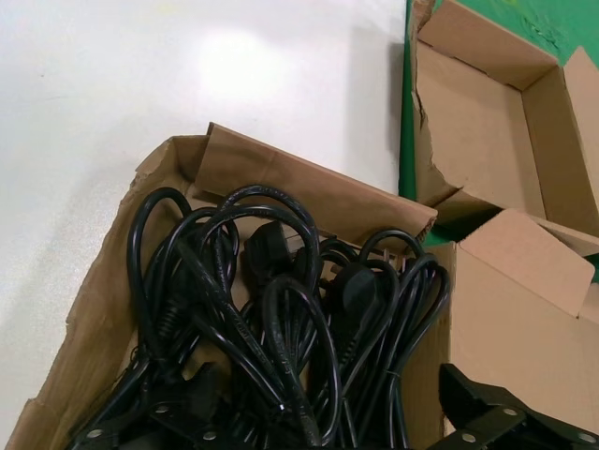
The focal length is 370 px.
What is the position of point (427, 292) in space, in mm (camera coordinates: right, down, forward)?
(87, 45, 253)

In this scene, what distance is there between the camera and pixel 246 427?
193 millimetres

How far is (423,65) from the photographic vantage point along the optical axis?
0.414 m

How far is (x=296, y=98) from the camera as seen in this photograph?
0.340 meters

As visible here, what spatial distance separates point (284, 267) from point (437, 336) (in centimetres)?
11.7

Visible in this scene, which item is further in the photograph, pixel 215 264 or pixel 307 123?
pixel 307 123

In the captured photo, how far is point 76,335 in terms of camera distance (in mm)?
162

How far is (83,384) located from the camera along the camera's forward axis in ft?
0.580

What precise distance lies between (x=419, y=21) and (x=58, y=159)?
1.258 feet

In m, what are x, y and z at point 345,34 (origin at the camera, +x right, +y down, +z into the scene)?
(0.049, -0.212, 0.400)

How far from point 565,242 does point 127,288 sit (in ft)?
1.178

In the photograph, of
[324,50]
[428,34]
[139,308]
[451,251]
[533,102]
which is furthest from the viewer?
[533,102]

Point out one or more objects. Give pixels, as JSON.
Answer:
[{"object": "cords", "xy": [282, 320]}]

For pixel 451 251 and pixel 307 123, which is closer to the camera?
pixel 451 251

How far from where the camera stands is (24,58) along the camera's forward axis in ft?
0.870

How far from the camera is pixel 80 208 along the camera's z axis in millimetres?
240

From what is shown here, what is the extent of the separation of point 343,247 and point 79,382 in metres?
0.186

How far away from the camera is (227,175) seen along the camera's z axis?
0.248m
